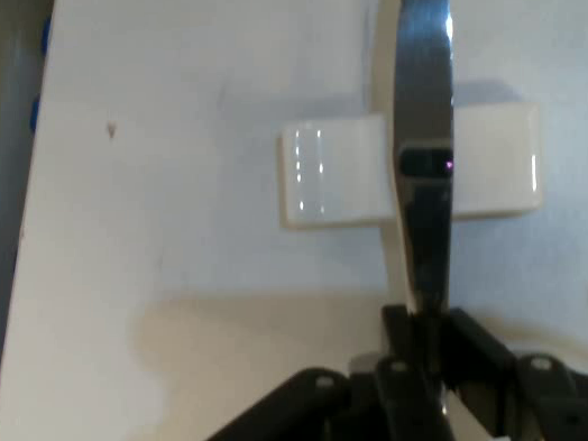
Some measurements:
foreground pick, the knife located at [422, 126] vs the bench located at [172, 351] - the knife
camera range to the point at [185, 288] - 22 cm
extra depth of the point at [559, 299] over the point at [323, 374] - 6 cm
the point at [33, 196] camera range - 23 cm
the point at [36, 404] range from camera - 23 cm
